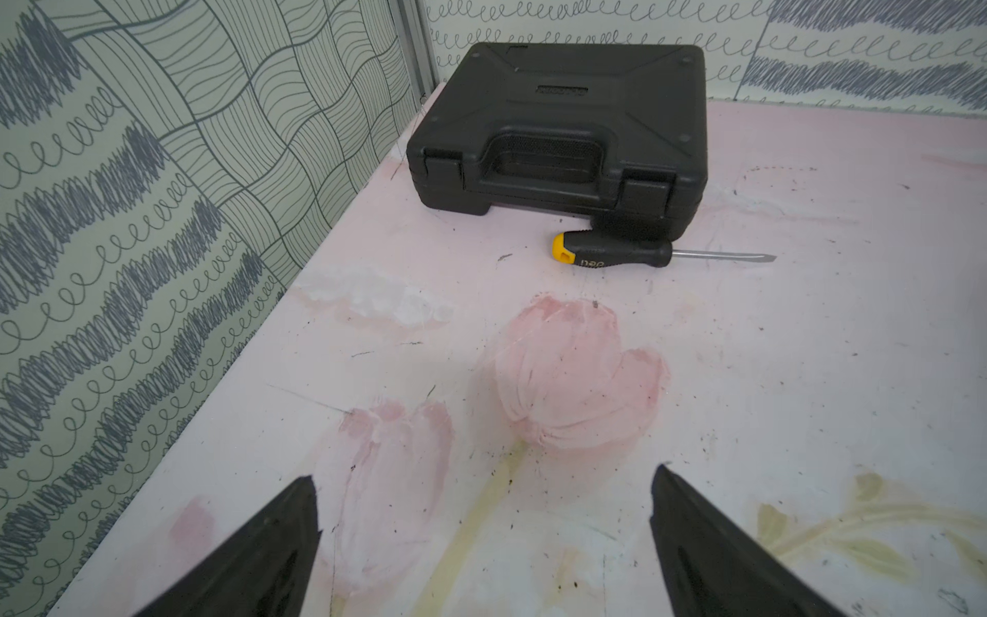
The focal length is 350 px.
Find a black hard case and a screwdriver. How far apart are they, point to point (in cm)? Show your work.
Black hard case: at (560, 134), depth ≈ 26.9 cm
Screwdriver: at (615, 254), depth ≈ 25.9 cm
Offset across the image ≈ 9.7 cm
Depth offset = 26.9 - 25.9 = 1.0 cm
Total distance = √(offset across the image² + depth offset²) = √(9.7² + 1.0²) = 9.8 cm
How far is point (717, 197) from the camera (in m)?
0.300
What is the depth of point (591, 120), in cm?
27.1
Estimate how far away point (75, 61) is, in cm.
19.2
